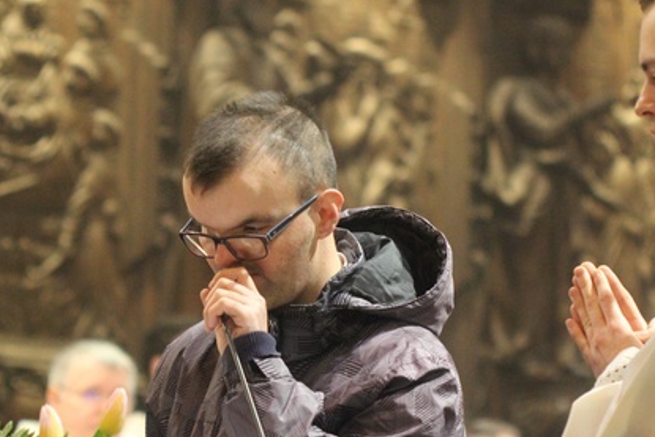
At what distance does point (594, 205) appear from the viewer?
17.1 m

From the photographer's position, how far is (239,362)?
444cm

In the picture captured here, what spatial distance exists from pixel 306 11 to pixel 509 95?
1.51 metres

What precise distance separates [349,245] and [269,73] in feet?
32.8

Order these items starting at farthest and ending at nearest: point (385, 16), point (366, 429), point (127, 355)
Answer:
point (385, 16) → point (127, 355) → point (366, 429)

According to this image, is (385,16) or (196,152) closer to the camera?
(196,152)

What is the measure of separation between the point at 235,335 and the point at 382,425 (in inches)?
11.6

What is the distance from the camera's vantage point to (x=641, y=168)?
1749 centimetres

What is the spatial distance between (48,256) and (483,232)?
319 centimetres

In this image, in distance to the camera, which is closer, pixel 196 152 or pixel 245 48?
pixel 196 152

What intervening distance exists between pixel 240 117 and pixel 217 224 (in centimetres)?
27

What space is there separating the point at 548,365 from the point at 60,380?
5225mm

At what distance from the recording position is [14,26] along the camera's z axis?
14.3 meters

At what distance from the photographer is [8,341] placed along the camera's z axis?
557 inches

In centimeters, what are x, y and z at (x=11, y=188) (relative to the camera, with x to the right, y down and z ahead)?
(-154, -15, 1419)

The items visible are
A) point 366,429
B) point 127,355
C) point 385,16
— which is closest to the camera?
point 366,429

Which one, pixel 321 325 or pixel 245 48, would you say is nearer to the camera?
pixel 321 325

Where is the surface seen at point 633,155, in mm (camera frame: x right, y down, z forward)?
(1830, -377, 17473)

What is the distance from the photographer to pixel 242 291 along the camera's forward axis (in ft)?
15.0

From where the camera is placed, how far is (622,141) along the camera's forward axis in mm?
17394

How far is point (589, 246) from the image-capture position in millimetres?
17029

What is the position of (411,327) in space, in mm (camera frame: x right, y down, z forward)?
(140, 182, 4882)

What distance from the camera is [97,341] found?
13.1m
